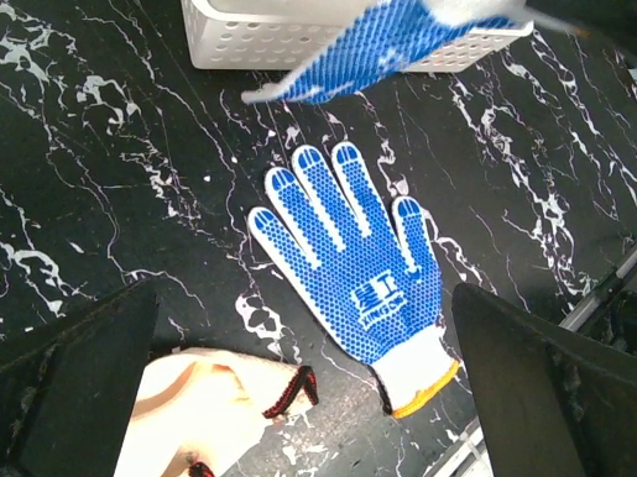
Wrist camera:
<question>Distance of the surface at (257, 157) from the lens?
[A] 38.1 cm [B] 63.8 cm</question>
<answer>[A] 38.1 cm</answer>
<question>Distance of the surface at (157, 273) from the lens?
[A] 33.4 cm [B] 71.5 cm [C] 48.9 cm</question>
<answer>[A] 33.4 cm</answer>
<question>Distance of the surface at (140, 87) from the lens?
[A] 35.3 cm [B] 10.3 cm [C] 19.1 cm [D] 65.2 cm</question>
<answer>[A] 35.3 cm</answer>
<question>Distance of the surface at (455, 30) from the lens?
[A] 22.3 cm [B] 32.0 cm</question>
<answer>[A] 22.3 cm</answer>
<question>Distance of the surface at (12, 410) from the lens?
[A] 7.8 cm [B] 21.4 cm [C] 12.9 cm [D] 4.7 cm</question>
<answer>[A] 7.8 cm</answer>
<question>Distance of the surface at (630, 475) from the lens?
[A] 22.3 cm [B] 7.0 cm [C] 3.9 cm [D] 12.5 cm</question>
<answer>[B] 7.0 cm</answer>
